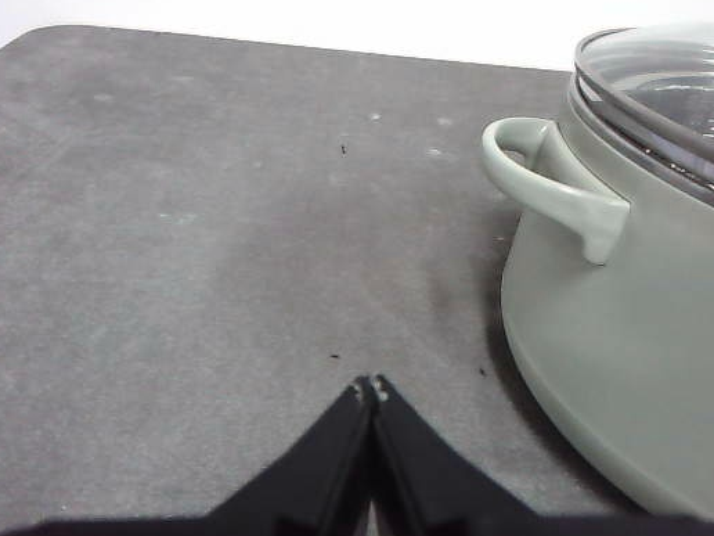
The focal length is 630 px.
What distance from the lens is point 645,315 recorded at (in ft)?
0.671

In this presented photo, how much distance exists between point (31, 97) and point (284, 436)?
16.75 inches

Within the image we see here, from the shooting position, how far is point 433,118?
583 mm

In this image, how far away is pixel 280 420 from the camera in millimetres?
271

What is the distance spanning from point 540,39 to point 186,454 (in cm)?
65.4

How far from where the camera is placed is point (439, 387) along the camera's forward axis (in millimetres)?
296

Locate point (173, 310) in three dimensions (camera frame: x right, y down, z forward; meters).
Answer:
(-0.094, 0.022, 0.325)

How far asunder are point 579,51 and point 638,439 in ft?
0.507

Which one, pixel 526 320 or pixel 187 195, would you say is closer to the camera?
pixel 526 320

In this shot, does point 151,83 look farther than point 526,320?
Yes

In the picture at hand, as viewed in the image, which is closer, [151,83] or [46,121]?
[46,121]

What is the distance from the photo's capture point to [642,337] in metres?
0.207

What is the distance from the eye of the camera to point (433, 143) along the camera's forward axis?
21.09 inches

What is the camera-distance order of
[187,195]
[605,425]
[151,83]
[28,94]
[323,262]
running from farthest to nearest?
[151,83], [28,94], [187,195], [323,262], [605,425]

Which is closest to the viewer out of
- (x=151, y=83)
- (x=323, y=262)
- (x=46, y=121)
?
(x=323, y=262)

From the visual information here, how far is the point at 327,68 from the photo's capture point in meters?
0.677

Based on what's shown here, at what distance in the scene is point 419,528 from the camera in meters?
0.076

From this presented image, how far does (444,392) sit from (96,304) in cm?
18.1

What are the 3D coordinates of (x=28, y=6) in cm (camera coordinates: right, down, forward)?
(-36.5, -29.1, 71.0)

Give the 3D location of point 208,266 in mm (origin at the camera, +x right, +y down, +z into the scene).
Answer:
(-84, -1, 359)

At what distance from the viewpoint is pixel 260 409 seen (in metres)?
0.275

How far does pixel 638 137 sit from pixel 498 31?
582 millimetres

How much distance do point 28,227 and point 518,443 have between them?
0.982 ft
